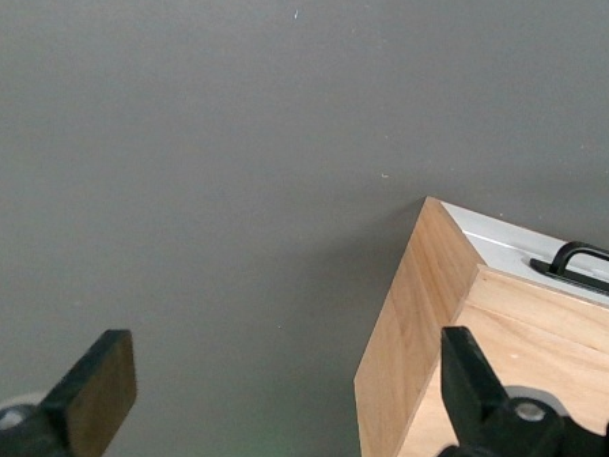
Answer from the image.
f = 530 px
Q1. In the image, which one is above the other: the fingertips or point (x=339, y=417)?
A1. The fingertips

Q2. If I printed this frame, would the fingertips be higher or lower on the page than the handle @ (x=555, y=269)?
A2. Lower

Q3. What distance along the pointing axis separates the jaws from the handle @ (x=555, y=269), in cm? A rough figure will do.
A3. 29 cm

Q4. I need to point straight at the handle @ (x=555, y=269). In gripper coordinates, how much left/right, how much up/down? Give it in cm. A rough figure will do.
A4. Right by 21 cm, down by 6 cm

